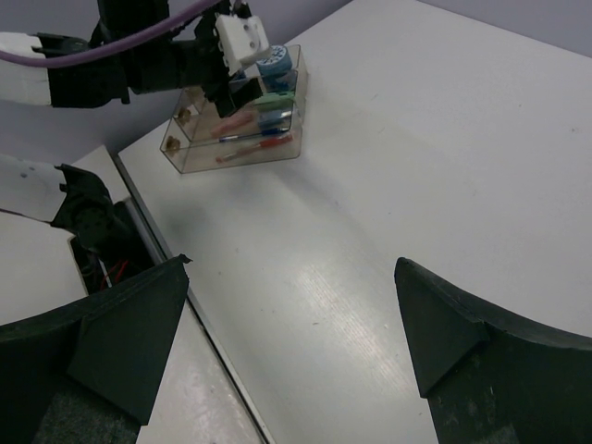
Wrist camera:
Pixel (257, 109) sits 26.5in from the camera.
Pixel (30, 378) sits 2.6in from the camera.
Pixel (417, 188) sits 19.9in from the camera.
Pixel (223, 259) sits 20.7in from the camera.
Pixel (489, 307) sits 3.7in from the camera.
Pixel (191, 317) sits 19.0in from the camera.
